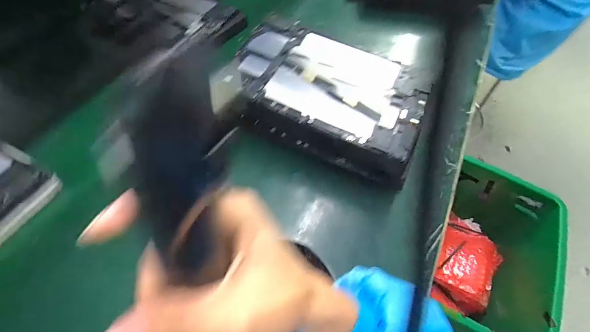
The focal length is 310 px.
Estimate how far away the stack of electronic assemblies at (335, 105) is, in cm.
40.5
